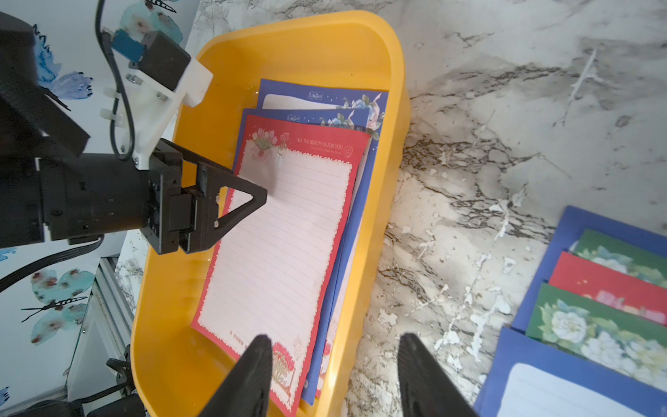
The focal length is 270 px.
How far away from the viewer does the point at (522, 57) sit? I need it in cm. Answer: 18.5 cm
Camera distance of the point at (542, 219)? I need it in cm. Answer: 17.3 cm
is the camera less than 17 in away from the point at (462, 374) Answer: yes
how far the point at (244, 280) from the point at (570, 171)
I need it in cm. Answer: 29.2 cm
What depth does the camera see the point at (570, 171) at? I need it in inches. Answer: 6.6 in
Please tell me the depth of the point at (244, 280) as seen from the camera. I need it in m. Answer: 0.294 m
